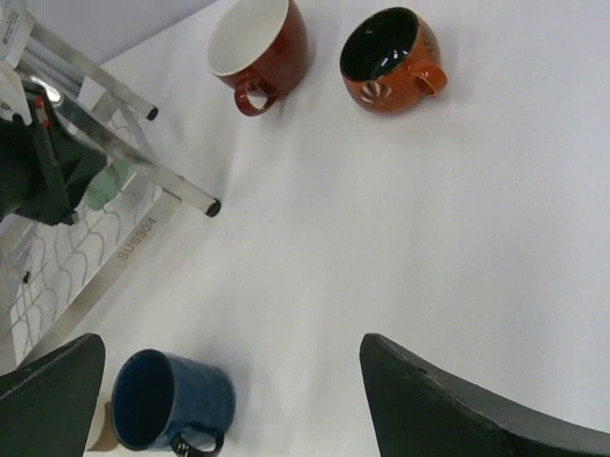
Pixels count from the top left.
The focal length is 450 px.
**Question:** The navy mug sideways from the fingers: how far?
1) left by 0.08 meters
2) right by 0.08 meters
**Answer:** 1

**Question:** How far in front of the tool tip does the navy mug sit along the tool axis, ignoring sideways offset?
1) 0.12 meters
2) 0.41 meters
3) 0.22 meters
**Answer:** 1

